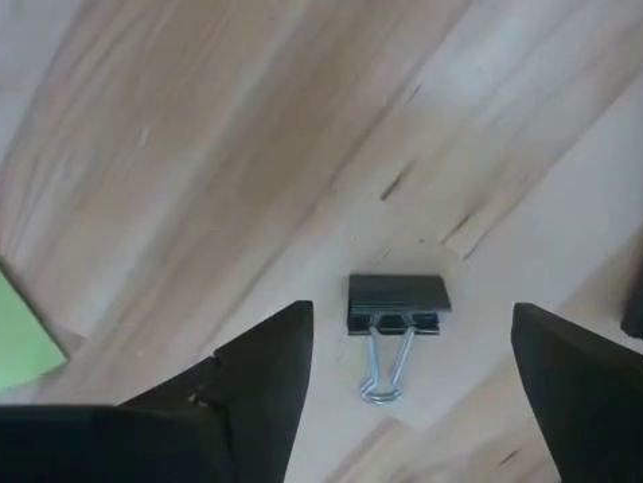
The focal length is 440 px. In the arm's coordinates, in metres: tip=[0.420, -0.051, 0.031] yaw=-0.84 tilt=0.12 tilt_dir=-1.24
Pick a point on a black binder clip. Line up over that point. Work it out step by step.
Black binder clip: at (398, 307)
Going straight down, the gripper lands at: (390, 250)
Gap right in the image ≈ 0.001 m
Gap up in the image ≈ -0.016 m
Image right, in the arm's axes = (cos(yaw), sin(yaw)) = (cos(-0.84), sin(-0.84)) = (0.667, -0.745)
Image up, in the arm's axes = (-sin(yaw), cos(yaw)) = (0.745, 0.667)
Move = gap right × image right + gap up × image up = 0.001 × (0.667, -0.745) + (-0.016) × (0.745, 0.667) = (-0.011, -0.011) m
New position = tip + move = (0.420, -0.051) + (-0.011, -0.011) = (0.409, -0.062) m
Length of the move = √((-0.011)² + (-0.011)²) = 0.016 m
Lined up to begin with (within 0.02 m)? 0.016 < 0.02, so yes
